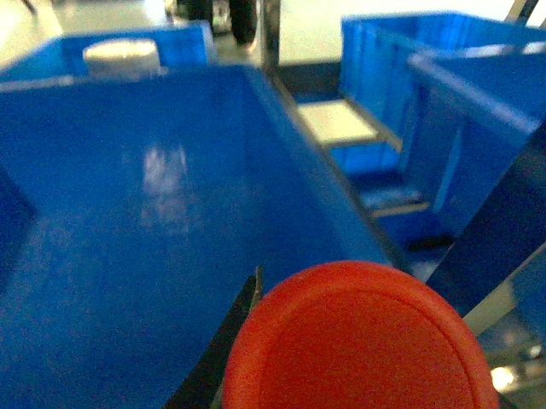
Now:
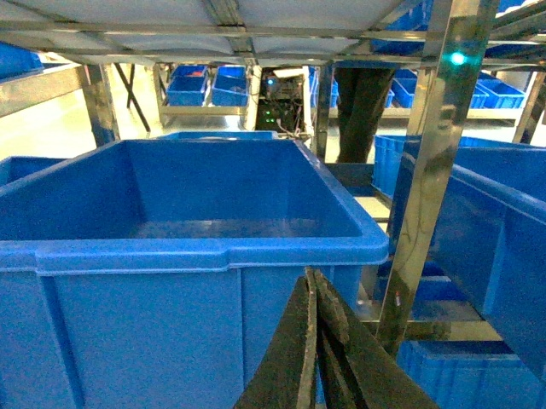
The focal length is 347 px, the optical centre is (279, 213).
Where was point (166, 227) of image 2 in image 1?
[71, 221]
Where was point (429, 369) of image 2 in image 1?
hidden
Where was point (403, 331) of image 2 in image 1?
hidden
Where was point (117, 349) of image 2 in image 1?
out of view
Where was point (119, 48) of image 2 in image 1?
out of view
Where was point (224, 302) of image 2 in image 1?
out of view
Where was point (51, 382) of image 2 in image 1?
out of view
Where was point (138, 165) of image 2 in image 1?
out of view
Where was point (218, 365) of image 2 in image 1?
out of view
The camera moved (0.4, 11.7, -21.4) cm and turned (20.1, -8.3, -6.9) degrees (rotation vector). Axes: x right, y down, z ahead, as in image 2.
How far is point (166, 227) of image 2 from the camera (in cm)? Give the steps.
In image 1: (71, 221)
Lens distortion: small
With the camera's turn undone = (71, 221) rotated by (-20.1, 8.3, 6.9) degrees = (118, 321)
Shift in y = 321 − 227 = 94 px
Pixels from centre = 321 − 213 = 108 px
Depth = (focal length × move down − pixels from centre × move ahead) / shift = (347 × 11.7 − 108 × (-21.4)) / 94 = (4059.9 − (-2311.2)) / 94 = 6371.1 / 94 = 67.8 cm
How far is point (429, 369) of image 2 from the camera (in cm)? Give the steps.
In image 1: hidden, so can't triangulate
Depth ≈ 69.5 cm
